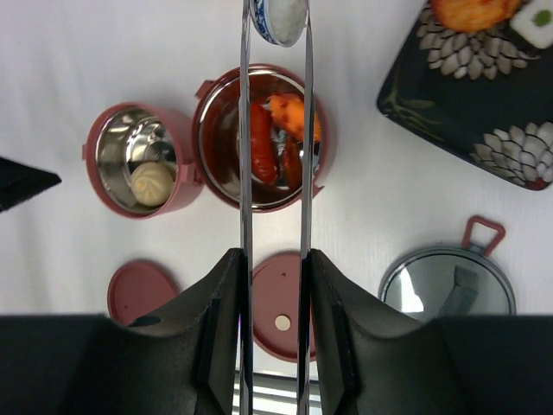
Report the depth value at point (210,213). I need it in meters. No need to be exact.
0.47 m.

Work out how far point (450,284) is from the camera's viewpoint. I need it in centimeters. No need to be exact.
37 cm.

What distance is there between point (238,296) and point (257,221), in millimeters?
349 mm.

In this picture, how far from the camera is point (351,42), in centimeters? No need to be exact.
38 cm.

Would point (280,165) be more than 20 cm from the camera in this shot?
Yes.

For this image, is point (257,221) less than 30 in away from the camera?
Yes.

